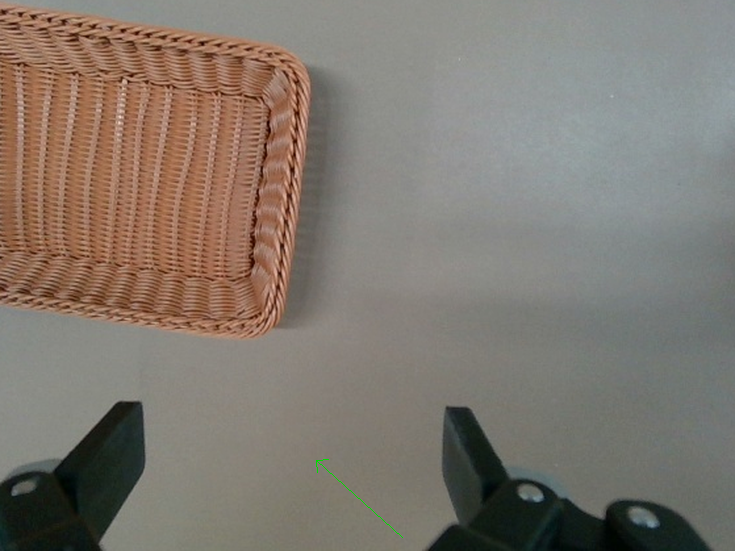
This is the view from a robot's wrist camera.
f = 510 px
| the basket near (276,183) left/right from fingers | 0.033 m to the left. |
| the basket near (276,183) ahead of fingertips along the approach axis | 0.285 m. |
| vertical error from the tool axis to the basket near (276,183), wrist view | 0.087 m up. |
